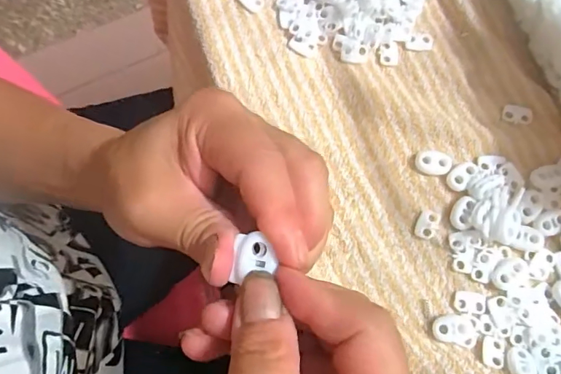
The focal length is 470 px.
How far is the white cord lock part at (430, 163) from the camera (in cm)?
29.9
